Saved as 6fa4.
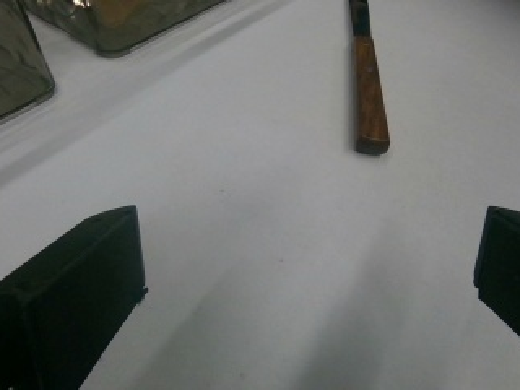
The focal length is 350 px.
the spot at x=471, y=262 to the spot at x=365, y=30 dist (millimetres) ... 168
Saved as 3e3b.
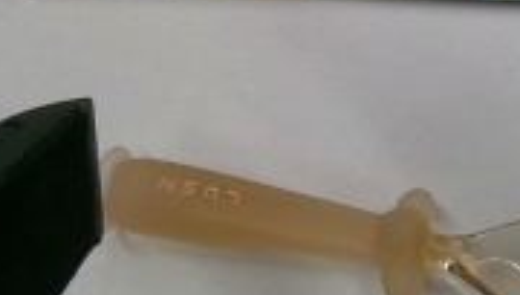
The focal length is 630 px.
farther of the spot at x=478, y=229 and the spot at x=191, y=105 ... spot at x=191, y=105
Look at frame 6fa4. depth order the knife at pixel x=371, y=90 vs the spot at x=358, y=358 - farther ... knife at pixel x=371, y=90
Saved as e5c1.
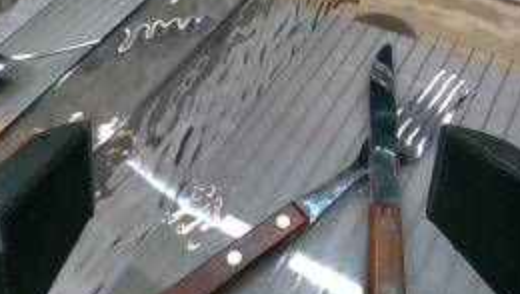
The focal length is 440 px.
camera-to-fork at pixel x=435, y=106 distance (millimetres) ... 240
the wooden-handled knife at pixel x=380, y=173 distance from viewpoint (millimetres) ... 209
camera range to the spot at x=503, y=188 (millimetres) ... 82
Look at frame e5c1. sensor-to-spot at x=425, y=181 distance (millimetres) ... 216
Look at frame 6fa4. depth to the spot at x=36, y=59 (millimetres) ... 158
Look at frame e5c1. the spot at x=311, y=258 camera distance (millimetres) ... 198
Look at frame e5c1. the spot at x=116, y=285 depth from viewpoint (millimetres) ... 195
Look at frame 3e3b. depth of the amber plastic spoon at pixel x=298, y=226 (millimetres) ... 142
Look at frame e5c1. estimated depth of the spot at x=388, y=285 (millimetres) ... 180
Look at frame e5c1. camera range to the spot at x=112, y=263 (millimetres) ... 189
